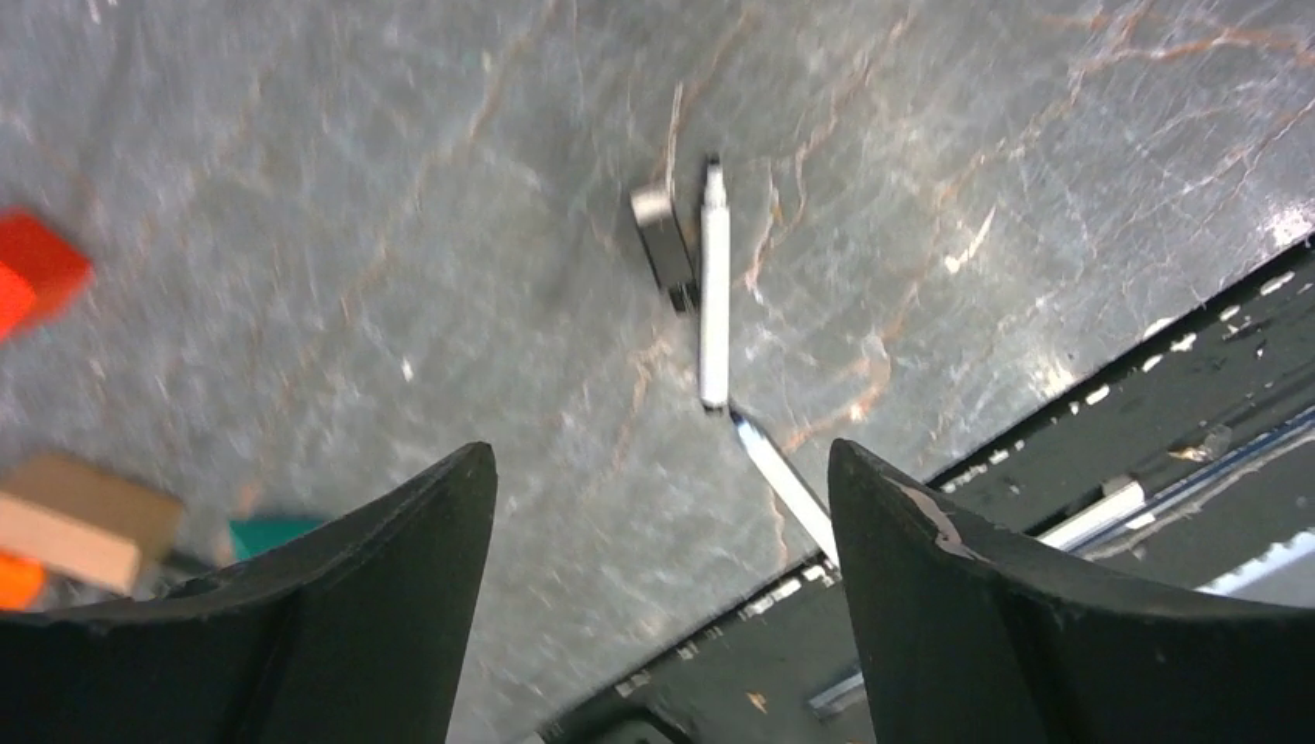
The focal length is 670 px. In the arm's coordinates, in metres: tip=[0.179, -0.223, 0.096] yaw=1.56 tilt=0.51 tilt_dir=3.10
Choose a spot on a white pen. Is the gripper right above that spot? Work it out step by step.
White pen: at (714, 303)
Going straight down, the gripper lands at: (656, 335)
Gap right in the image ≈ 0.019 m
Gap up in the image ≈ 0.014 m
Image right, in the arm's axes = (cos(yaw), sin(yaw)) = (cos(1.56), sin(1.56)) = (0.011, 1.000)
Image up, in the arm's axes = (-sin(yaw), cos(yaw)) = (-1.000, 0.011)
Move = gap right × image right + gap up × image up = 0.019 × (0.011, 1.000) + 0.014 × (-1.000, 0.011) = (-0.014, 0.019) m
Goal = tip + move = (0.179, -0.223) + (-0.014, 0.019) = (0.165, -0.204) m
Length of the move = √((-0.014)² + 0.019²) = 0.024 m
Lined up (within 0.02 m)? 0.024 ≥ 0.02, so no
